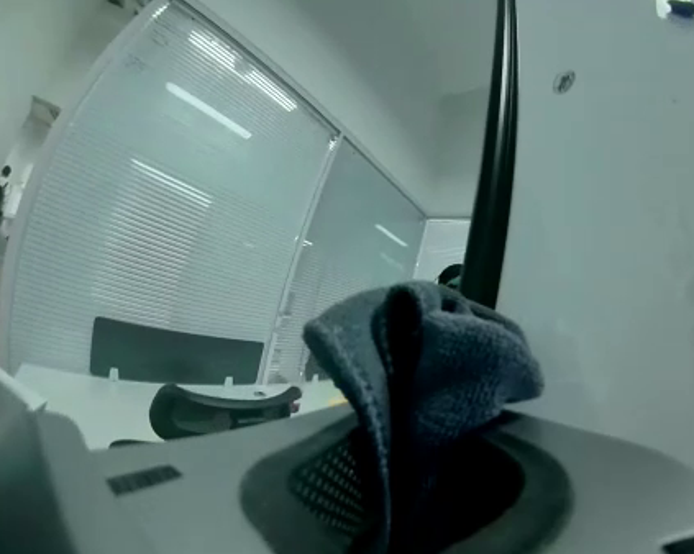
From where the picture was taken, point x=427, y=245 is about 92.1 inches away.
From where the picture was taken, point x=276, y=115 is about 49.4 inches away.
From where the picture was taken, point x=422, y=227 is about 92.9 inches away.
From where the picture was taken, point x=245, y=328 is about 51.8 inches away.
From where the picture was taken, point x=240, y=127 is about 45.2 inches away.
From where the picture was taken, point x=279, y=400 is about 20.5 inches away.
